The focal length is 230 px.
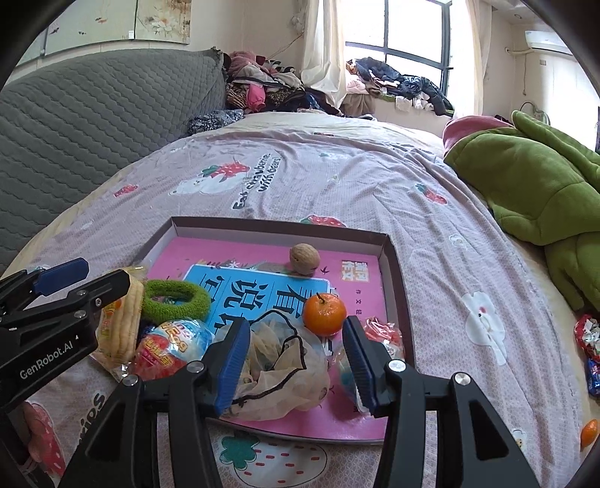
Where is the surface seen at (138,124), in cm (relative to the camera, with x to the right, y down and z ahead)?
(-67.4, -58.4, 66.4)

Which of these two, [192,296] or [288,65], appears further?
[288,65]

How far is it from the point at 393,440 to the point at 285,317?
0.153 m

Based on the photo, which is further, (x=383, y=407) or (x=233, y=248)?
(x=233, y=248)

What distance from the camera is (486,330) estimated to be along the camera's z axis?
185mm

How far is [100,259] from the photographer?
0.862ft

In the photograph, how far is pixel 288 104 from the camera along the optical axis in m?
1.466

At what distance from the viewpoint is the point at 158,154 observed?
0.620 m

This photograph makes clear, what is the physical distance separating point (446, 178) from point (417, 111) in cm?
232.6

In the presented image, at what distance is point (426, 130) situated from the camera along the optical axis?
2.049 meters

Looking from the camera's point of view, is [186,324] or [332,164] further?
[332,164]

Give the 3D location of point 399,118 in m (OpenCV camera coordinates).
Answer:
(1.145, -1.628, 2.048)

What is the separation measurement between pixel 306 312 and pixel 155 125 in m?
1.098

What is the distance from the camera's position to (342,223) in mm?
334

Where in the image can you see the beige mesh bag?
(279, 360)

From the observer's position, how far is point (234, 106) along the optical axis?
1.324m

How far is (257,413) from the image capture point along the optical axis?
3.89 inches

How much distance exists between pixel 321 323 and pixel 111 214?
473mm
